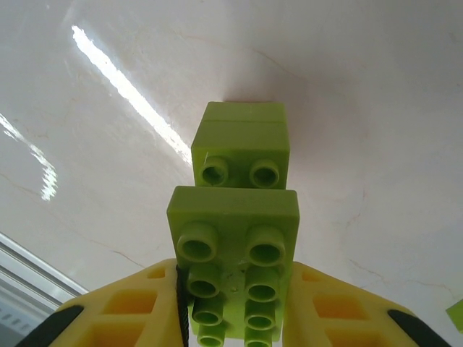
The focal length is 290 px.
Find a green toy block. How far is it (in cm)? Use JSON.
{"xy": [235, 234], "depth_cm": 7.3}
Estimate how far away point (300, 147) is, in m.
0.174
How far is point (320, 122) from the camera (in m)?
0.165
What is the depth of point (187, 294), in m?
0.077
